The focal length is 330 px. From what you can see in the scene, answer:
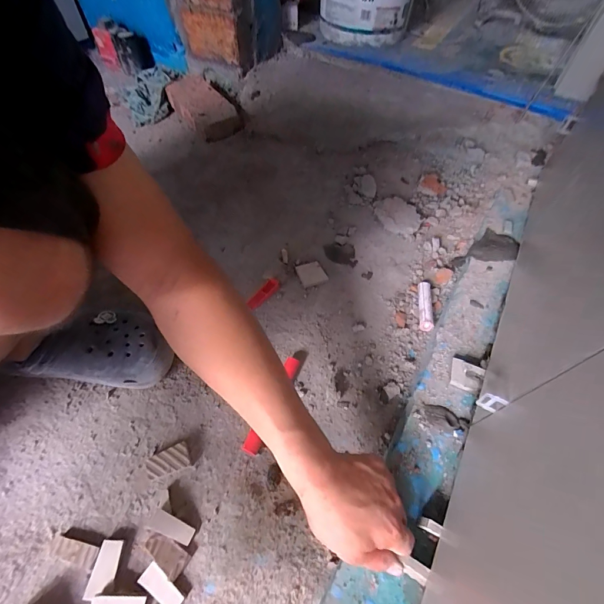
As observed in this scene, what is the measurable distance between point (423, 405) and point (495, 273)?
0.285 metres

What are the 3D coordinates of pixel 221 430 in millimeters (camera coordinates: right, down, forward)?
(-107, 172, 438)

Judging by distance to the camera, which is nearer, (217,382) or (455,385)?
(217,382)

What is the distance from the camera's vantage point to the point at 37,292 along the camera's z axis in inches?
6.24

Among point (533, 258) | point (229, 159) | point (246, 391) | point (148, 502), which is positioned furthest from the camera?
point (229, 159)

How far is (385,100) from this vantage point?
90.1 centimetres

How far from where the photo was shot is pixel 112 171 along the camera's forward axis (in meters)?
0.208

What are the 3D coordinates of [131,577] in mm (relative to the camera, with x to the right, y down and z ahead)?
(-181, 292, 348)

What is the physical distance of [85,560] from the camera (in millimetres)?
349

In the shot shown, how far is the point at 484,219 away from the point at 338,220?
290 mm

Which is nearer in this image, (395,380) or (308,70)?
(395,380)

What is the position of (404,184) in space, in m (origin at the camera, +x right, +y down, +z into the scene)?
(0.240, -0.275, 0.767)

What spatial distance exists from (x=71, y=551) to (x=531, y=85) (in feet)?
4.465

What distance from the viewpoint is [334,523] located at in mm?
296

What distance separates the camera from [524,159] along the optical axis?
74.6 centimetres

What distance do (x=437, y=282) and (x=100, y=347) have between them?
21.11 inches

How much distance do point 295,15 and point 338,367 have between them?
1025mm

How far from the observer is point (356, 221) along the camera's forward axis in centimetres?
67.0

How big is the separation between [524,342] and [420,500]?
25.9 centimetres

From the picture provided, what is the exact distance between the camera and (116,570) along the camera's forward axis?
0.350 metres

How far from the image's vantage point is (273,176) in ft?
2.484

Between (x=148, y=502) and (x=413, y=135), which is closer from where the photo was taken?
(x=148, y=502)

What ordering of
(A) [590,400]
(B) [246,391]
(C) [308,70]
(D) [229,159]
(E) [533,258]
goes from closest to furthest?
(B) [246,391], (A) [590,400], (E) [533,258], (D) [229,159], (C) [308,70]
